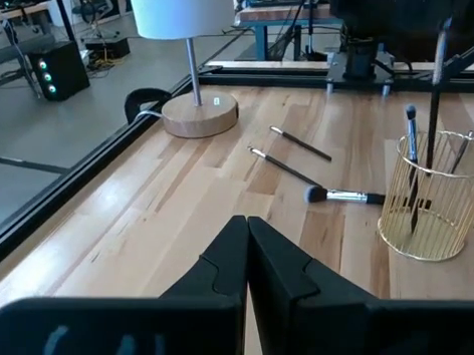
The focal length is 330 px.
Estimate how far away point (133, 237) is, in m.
0.384
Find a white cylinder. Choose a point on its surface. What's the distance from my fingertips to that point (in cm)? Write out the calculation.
Where the fingertips would meet: pixel (251, 234), depth ≈ 11.0 cm
White cylinder: pixel (173, 15), depth ≈ 45.5 cm
Ahead = object depth - fingertip depth = 45.5 - 11.0 = 34.5 cm
Right of the fingertips ≈ -7.7 cm
Down from the fingertips ≈ -24.6 cm
Distance = √(ahead² + right² + down²) = √(34.5² + (-7.7)² + (-24.6)²) = 43.1 cm
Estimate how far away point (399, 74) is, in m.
0.654
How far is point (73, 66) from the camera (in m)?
3.381
